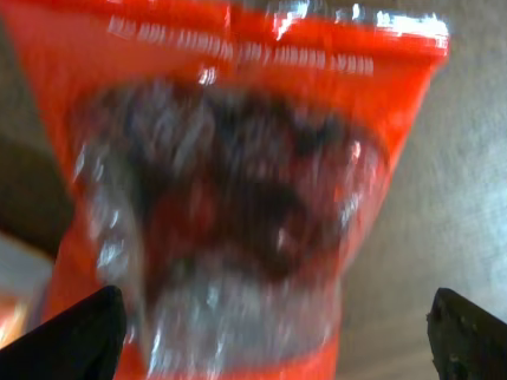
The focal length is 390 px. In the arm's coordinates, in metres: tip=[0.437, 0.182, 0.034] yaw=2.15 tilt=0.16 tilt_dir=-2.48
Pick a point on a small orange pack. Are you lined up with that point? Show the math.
Small orange pack: pixel (229, 109)
Spot straight below the gripper: (275, 285)
Gap right in the image ≈ -0.012 m
Gap up in the image ≈ 0.047 m
Image right, in the arm's axes = (cos(yaw), sin(yaw)) = (cos(2.15), sin(2.15)) = (-0.547, 0.837)
Image up, in the arm's axes = (-sin(yaw), cos(yaw)) = (-0.837, -0.547)
Move = gap right × image right + gap up × image up = -0.012 × (-0.547, 0.837) + 0.047 × (-0.837, -0.547) = (-0.033, -0.036) m
Goal = tip + move = (0.437, 0.182) + (-0.033, -0.036) = (0.404, 0.146) m
Length of the move = √((-0.033)² + (-0.036)²) = 0.049 m
Lined up (within 0.02 m)? 0.049 ≥ 0.02, so no
